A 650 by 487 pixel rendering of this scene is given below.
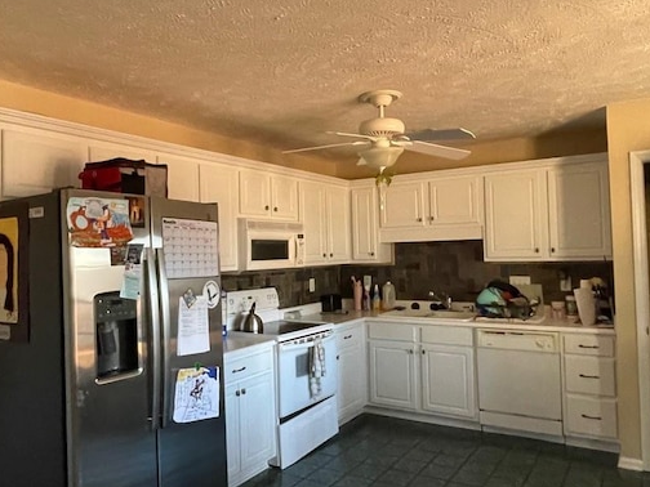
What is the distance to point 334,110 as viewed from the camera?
3432mm

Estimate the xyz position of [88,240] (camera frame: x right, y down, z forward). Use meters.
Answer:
(-1.00, -0.01, 2.17)

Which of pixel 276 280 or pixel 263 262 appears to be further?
pixel 276 280

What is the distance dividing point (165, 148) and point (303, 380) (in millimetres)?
1884

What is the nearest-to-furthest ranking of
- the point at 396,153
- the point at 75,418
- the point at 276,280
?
1. the point at 75,418
2. the point at 396,153
3. the point at 276,280

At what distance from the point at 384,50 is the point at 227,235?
1.82 metres

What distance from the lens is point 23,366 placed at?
7.32ft

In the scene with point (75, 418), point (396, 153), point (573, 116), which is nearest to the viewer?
point (75, 418)

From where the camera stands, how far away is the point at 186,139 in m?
3.84

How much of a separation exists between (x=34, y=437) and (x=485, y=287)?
3.65 meters

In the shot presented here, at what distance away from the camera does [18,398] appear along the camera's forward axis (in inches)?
88.5

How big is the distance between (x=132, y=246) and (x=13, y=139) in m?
0.81

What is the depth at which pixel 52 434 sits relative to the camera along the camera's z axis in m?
2.14

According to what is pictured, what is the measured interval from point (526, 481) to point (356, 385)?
161 cm

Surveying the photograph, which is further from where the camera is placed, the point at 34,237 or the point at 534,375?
the point at 534,375

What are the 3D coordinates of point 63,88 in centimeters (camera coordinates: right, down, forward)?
(-147, -87, 289)

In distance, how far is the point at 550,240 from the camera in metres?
4.23

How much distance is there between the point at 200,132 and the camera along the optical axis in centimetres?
396

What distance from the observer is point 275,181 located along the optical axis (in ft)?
13.9

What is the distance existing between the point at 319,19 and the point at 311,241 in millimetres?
2683

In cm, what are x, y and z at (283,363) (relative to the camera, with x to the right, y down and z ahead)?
(-29, 84, 361)

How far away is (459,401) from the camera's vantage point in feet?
14.0

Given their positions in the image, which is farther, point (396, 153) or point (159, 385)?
point (396, 153)
